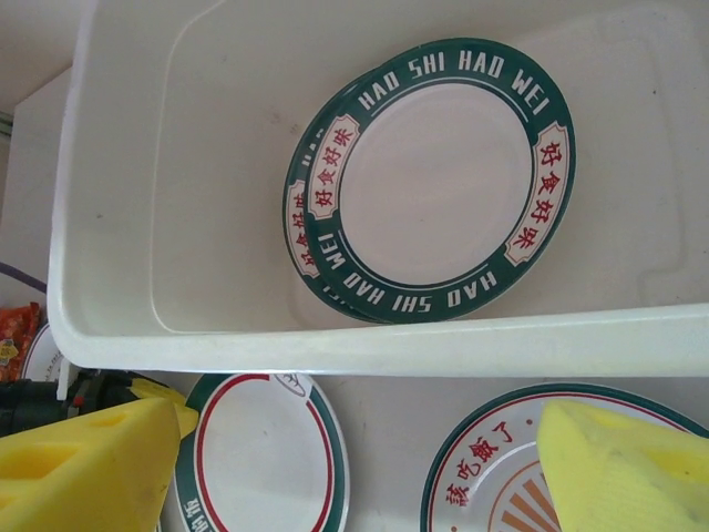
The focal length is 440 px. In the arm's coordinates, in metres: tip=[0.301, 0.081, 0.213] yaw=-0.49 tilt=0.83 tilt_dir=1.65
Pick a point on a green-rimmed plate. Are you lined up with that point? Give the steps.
Green-rimmed plate: at (439, 176)
Where the gripper would land, going straight down: (522, 380)
Error right in the image ≈ -0.044 m
Error up in the image ≈ 0.134 m
Image right, in the arm's axes = (cos(yaw), sin(yaw)) = (cos(-0.49), sin(-0.49)) = (0.882, -0.471)
Image up, in the arm's axes = (-sin(yaw), cos(yaw)) = (0.471, 0.882)
Move = error right × image right + error up × image up = -0.044 × (0.882, -0.471) + 0.134 × (0.471, 0.882) = (0.024, 0.139) m
Goal = tip + move = (0.301, 0.081) + (0.024, 0.139) = (0.325, 0.220) m
Length of the move = √(0.024² + 0.139²) = 0.141 m
Lined up (within 0.02 m)? 0.141 ≥ 0.02, so no
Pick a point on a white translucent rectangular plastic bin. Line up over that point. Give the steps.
White translucent rectangular plastic bin: at (195, 94)
Where the gripper would land, going straight down: (522, 380)
Error right in the image ≈ -0.178 m
Error up in the image ≈ 0.186 m
Image right, in the arm's axes = (cos(yaw), sin(yaw)) = (cos(-0.49), sin(-0.49)) = (0.882, -0.471)
Image up, in the arm's axes = (-sin(yaw), cos(yaw)) = (0.471, 0.882)
Move = error right × image right + error up × image up = -0.178 × (0.882, -0.471) + 0.186 × (0.471, 0.882) = (-0.069, 0.248) m
Goal = tip + move = (0.301, 0.081) + (-0.069, 0.248) = (0.232, 0.329) m
Length of the move = √((-0.069)² + 0.248²) = 0.257 m
Already lined up (within 0.02 m)? 0.257 ≥ 0.02, so no
